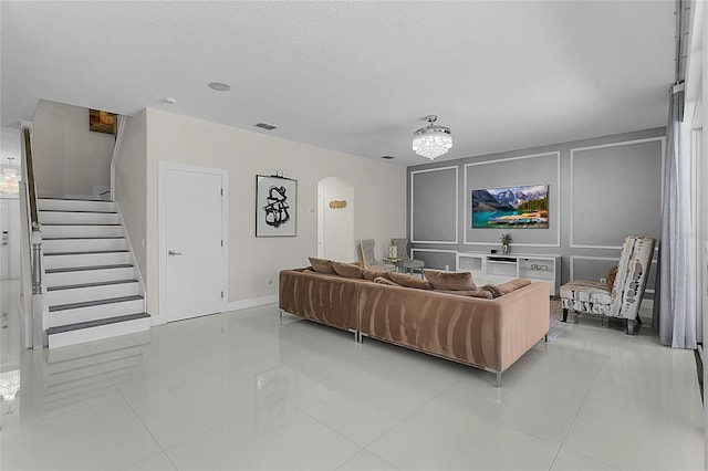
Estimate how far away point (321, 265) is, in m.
4.453
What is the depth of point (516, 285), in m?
3.369
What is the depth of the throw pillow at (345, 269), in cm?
414.1
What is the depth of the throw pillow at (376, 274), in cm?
389.3
